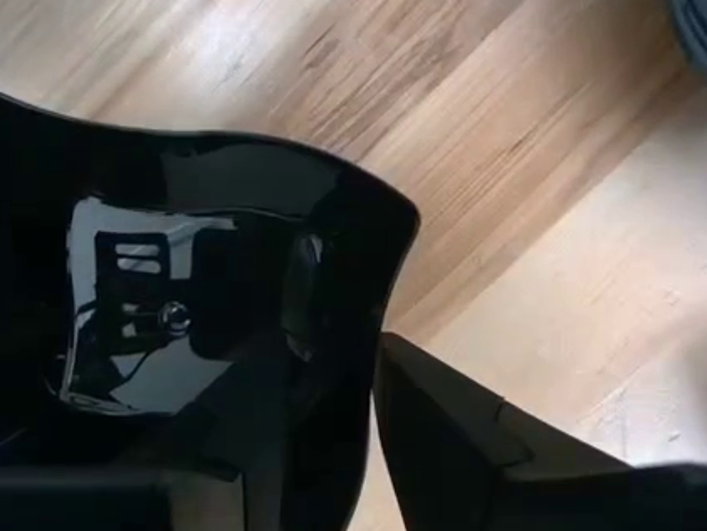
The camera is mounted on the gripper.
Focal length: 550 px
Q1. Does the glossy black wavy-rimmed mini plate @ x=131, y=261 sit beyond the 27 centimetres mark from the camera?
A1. No.

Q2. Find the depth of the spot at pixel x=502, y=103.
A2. Roughly 13.3 centimetres from the viewpoint.

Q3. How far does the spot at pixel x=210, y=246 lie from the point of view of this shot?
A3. It's 12.1 centimetres away.

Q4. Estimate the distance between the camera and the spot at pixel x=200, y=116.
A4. Estimated at 12.3 centimetres.

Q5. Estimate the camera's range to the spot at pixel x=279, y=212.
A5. Its depth is about 12.3 centimetres.

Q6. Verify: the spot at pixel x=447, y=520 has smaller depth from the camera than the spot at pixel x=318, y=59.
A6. Yes.

